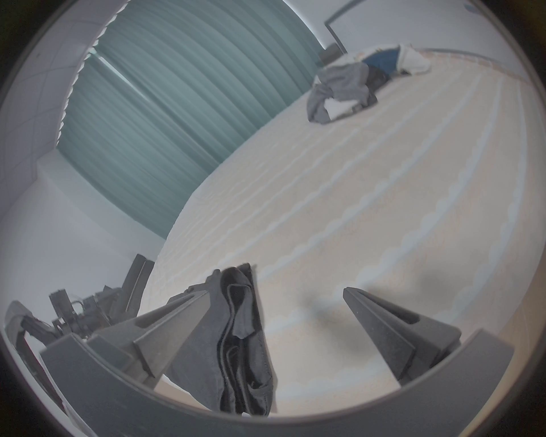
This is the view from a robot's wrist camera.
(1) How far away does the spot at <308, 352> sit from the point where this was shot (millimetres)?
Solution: approximately 112 millimetres
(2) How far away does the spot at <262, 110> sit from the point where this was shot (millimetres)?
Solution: approximately 1283 millimetres
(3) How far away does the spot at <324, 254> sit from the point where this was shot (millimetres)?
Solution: approximately 169 millimetres
